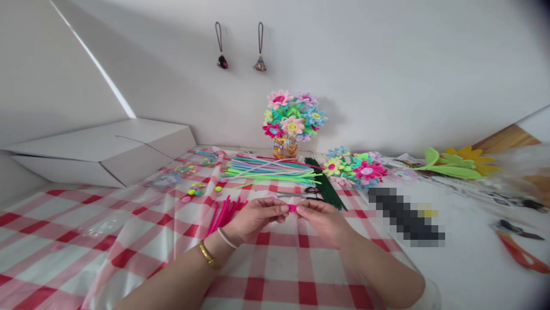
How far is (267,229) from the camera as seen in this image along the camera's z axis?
0.994ft

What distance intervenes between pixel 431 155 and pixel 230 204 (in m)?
0.82

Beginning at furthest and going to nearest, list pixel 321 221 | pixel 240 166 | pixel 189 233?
pixel 240 166 > pixel 189 233 > pixel 321 221

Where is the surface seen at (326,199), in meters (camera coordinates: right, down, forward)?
(0.148, 0.172, 0.405)

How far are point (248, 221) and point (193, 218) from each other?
187 millimetres

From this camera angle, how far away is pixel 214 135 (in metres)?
0.65

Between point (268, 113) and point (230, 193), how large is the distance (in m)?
0.35

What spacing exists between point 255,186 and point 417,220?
1.459ft

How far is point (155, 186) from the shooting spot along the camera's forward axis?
395 millimetres

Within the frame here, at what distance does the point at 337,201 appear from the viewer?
0.40 m

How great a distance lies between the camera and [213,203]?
1.195ft

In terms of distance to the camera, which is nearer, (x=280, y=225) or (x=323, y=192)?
(x=280, y=225)

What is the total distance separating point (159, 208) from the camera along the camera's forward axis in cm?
33.8

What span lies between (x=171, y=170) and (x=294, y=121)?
0.48 meters

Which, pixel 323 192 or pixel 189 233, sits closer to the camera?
pixel 189 233

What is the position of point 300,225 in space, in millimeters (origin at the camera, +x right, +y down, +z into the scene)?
(53, 220, 320)

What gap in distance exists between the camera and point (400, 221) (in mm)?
338

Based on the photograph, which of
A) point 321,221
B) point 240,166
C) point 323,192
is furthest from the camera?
point 240,166

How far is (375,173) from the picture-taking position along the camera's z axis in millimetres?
398

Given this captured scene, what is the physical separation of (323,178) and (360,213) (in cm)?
16.7

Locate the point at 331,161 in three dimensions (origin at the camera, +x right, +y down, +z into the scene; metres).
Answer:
(0.189, 0.025, 0.470)

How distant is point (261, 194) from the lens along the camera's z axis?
0.41 meters

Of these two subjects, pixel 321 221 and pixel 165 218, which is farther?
pixel 165 218
